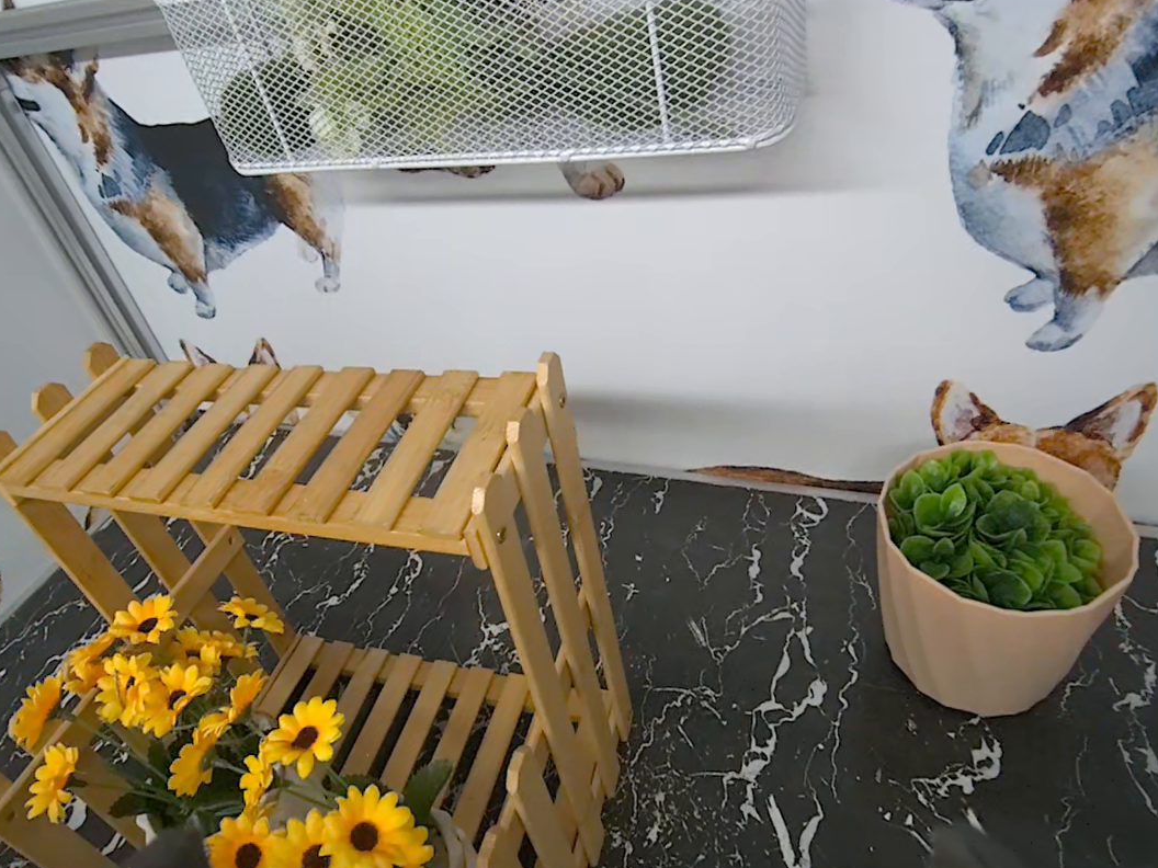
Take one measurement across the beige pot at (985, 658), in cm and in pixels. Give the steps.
Real span ≈ 16.0 cm
Edge pixels: (906, 673), (1061, 461)
Apparent span = √((1061 - 906)² + (673 - 461)²) = 263 px
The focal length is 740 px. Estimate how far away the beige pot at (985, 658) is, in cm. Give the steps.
Depth = focal length · real span / apparent span = 740 · 16.0 / 263 = 45.0 cm
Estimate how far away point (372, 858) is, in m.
0.299
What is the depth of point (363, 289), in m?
0.740
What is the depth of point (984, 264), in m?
0.522
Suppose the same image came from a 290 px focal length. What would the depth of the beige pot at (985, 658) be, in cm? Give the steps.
Depth = focal length · real span / apparent span = 290 · 16.0 / 263 = 17.6 cm
